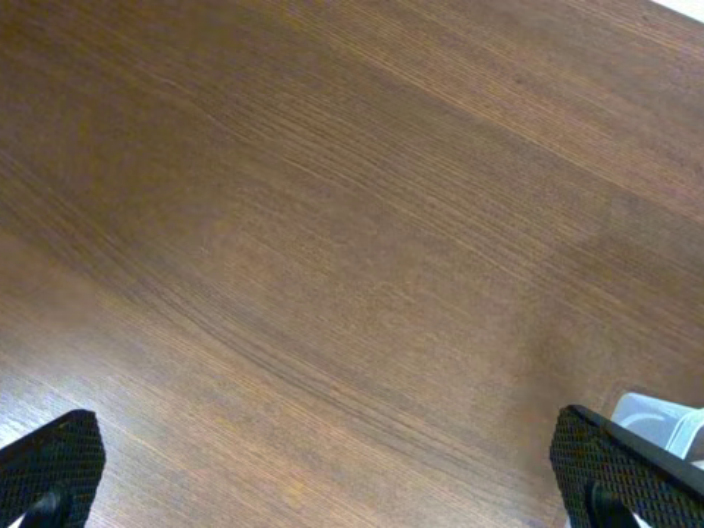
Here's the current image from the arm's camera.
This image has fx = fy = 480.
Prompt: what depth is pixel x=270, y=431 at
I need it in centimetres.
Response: Depth: 39.4cm.

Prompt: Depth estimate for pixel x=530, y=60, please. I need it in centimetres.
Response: Pixel x=530, y=60 sits about 40.2cm away.

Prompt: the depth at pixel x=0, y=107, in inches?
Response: I'd estimate 16.6in.

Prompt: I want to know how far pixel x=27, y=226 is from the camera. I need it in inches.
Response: Somewhere near 16.3in.

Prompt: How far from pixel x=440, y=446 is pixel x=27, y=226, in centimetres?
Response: It's about 40.8cm.

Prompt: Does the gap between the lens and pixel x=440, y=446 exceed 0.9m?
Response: no

